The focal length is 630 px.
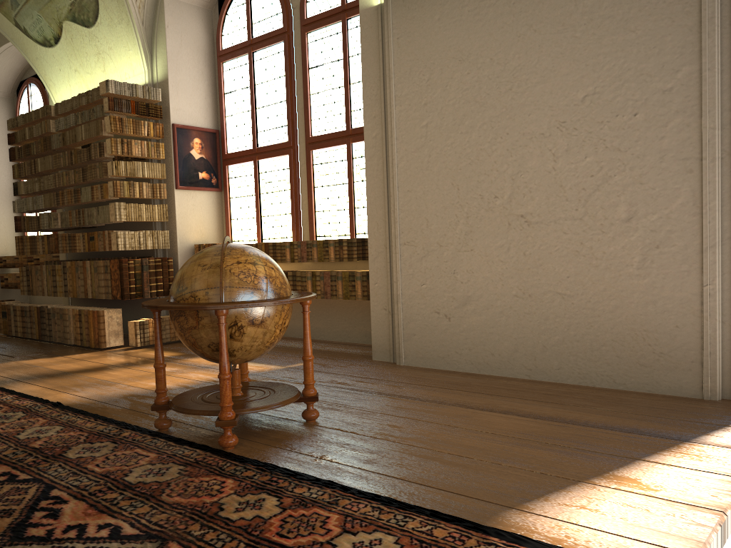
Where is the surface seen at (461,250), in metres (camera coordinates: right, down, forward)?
(0.98, -0.37, 6.43)

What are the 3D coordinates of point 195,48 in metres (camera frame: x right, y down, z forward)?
(-2.68, -3.77, 10.01)

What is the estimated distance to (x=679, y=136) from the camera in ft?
16.6

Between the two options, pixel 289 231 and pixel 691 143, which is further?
pixel 289 231

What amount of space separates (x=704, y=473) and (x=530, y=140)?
3389mm

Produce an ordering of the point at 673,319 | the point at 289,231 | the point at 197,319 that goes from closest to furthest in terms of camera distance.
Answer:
the point at 197,319 → the point at 673,319 → the point at 289,231

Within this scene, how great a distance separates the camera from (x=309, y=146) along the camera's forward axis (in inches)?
354

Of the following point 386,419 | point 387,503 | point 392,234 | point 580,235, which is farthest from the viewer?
point 392,234

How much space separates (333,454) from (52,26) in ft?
32.7

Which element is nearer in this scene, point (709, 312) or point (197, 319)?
point (197, 319)

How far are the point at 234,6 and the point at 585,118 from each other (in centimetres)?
658

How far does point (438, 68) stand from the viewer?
21.2ft

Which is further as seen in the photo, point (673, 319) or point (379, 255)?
point (379, 255)

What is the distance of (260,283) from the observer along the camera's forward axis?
4432 mm

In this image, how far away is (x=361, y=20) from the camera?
7161 mm

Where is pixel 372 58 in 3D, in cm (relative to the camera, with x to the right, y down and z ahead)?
(8, -256, 709)

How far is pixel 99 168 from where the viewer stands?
364 inches

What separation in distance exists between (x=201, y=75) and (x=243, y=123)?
1065 millimetres

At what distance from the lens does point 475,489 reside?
3386 millimetres

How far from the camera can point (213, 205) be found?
1031cm

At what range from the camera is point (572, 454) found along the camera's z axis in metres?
3.90

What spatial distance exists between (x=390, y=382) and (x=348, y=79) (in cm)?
437

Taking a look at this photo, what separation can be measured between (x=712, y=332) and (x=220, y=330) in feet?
12.4
